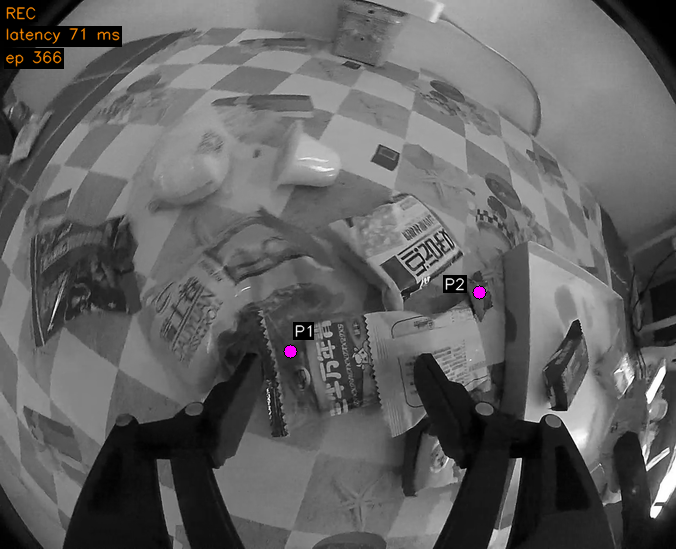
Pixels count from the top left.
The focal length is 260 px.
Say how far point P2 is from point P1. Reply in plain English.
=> It's about 128 mm.
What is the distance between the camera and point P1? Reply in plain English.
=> About 139 mm.
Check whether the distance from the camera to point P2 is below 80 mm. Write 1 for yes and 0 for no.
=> 0
